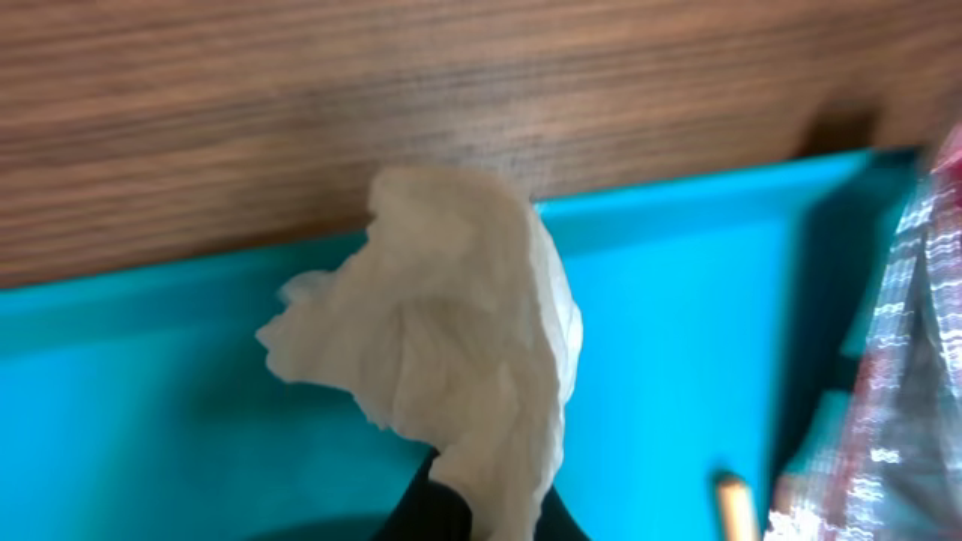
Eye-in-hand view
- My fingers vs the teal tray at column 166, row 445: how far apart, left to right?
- 72 millimeters left
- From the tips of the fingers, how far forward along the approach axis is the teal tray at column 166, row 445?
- 12 millimeters
